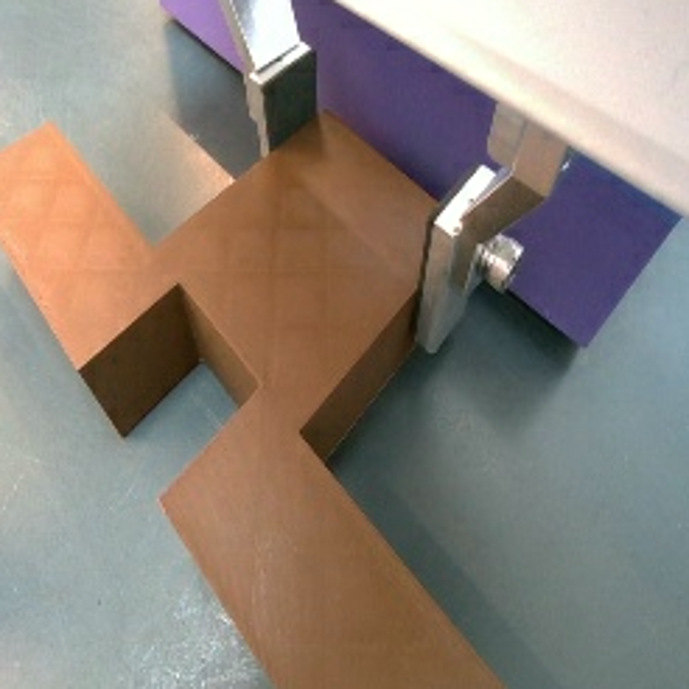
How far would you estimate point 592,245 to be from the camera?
0.409 feet

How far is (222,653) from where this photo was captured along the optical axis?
0.109 m

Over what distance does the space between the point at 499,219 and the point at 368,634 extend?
77 mm

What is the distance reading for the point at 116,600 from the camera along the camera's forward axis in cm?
11.2

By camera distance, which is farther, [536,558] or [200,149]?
[200,149]

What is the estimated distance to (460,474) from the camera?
133 millimetres

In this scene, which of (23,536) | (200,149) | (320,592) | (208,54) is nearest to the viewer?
(320,592)

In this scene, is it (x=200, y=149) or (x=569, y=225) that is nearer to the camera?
(x=569, y=225)

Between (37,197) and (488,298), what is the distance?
154 millimetres

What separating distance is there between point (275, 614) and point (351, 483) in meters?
0.044

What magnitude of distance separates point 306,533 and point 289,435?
1.9cm

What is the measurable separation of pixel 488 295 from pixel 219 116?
13.0cm

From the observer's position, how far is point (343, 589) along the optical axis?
0.307ft

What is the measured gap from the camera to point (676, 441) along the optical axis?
0.142m

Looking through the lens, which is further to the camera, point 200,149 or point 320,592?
point 200,149

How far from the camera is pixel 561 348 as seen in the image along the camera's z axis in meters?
0.154

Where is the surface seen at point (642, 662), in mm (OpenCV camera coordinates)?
(78, 62, 115)

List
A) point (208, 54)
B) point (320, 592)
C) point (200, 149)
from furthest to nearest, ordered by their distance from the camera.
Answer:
point (208, 54)
point (200, 149)
point (320, 592)

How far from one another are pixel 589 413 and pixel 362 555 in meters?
0.091

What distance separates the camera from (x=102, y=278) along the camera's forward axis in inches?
4.90

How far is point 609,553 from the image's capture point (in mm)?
126

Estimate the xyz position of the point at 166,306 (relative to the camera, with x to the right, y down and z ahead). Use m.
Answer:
(-0.052, -0.008, 0.127)

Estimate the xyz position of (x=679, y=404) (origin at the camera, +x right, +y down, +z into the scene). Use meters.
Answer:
(0.112, 0.015, 0.148)
